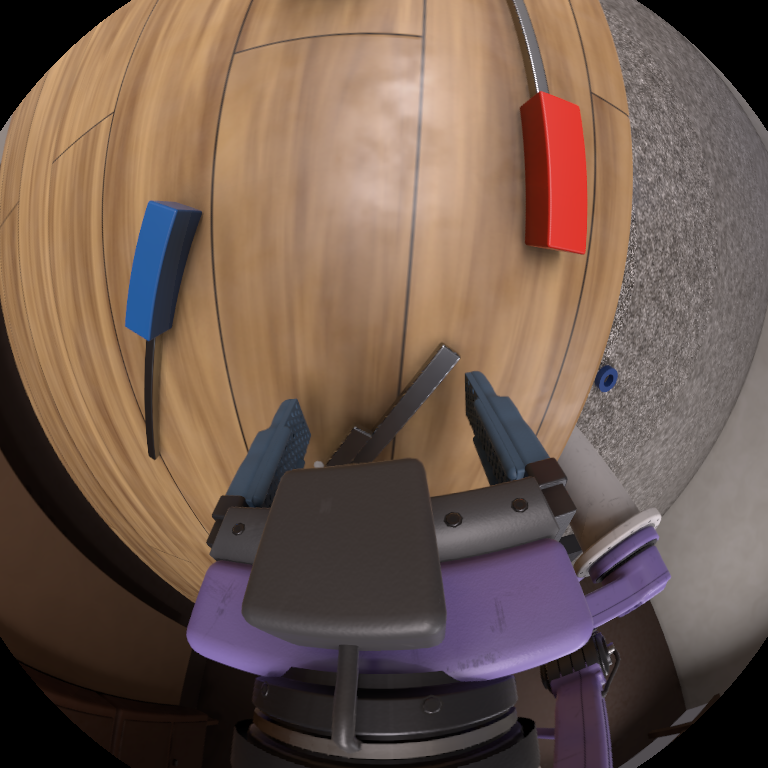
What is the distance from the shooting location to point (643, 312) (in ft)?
3.384

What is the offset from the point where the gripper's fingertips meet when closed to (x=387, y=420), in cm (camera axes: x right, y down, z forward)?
(0.3, 1.6, 5.9)

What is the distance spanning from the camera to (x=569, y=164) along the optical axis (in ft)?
0.336

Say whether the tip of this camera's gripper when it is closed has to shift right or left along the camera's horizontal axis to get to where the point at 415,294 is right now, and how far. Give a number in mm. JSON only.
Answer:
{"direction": "right", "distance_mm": 22}

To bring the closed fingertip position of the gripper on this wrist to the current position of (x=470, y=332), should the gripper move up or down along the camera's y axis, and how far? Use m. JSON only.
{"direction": "up", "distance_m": 0.050}

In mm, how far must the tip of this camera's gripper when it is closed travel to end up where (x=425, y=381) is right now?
54

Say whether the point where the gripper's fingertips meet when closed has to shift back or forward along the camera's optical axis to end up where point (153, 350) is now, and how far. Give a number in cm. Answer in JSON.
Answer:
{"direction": "forward", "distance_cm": 2.1}

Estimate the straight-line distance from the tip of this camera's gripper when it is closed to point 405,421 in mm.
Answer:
64

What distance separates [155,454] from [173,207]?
0.269 m

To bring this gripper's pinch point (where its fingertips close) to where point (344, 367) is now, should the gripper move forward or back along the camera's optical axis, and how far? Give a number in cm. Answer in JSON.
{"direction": "forward", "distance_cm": 4.5}

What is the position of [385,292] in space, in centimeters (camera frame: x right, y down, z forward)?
(0.1, -6.1, 17.7)

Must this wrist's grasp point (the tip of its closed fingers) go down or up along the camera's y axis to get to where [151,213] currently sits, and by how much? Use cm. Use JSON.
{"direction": "up", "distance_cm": 12.5}

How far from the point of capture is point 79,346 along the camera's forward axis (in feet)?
0.596

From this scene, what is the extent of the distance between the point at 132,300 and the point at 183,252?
0.054 metres

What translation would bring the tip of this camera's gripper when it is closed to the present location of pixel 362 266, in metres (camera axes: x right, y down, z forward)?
(-0.013, -0.089, 0.010)

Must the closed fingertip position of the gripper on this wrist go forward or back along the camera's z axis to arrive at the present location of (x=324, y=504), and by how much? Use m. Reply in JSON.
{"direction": "back", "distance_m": 0.111}

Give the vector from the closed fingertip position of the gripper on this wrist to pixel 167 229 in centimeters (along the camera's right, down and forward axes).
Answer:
(-13.7, -11.1, -3.9)

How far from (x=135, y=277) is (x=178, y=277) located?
3.5cm

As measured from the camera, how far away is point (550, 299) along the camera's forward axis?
6.94 inches

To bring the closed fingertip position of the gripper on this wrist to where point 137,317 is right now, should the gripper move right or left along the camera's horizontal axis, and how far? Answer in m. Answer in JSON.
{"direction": "left", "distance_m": 0.183}
